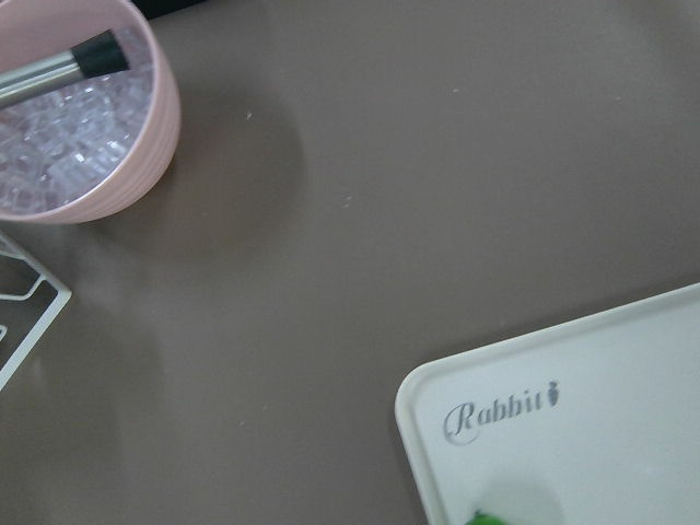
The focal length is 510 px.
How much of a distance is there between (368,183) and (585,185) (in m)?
0.17

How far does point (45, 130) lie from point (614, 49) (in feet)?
1.51

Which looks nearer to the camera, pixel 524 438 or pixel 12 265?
pixel 524 438

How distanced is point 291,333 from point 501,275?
0.553 feet

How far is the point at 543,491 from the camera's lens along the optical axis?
0.35 meters

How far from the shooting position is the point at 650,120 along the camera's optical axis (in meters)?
0.39

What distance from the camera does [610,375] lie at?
0.35 m

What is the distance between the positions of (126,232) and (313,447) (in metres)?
0.25

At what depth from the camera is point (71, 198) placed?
1.292 ft

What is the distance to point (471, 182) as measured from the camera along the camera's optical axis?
401 millimetres

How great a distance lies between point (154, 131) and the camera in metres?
0.37

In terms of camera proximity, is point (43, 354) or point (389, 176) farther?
point (43, 354)

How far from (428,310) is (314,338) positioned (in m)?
0.09

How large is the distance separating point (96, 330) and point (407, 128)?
31.4cm

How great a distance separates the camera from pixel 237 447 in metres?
0.40

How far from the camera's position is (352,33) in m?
0.45

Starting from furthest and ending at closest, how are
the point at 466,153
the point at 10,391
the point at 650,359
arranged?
the point at 10,391
the point at 466,153
the point at 650,359

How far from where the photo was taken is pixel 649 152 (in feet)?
1.25

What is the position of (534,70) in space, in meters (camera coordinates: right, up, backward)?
(0.148, 0.157, -0.409)

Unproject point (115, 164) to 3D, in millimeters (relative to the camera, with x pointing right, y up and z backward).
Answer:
(-180, 77, -389)

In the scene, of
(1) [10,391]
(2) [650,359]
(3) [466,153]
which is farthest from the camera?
(1) [10,391]

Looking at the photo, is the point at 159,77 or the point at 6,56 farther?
the point at 6,56

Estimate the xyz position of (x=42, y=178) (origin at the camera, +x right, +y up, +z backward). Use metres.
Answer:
(-0.245, 0.069, -0.404)
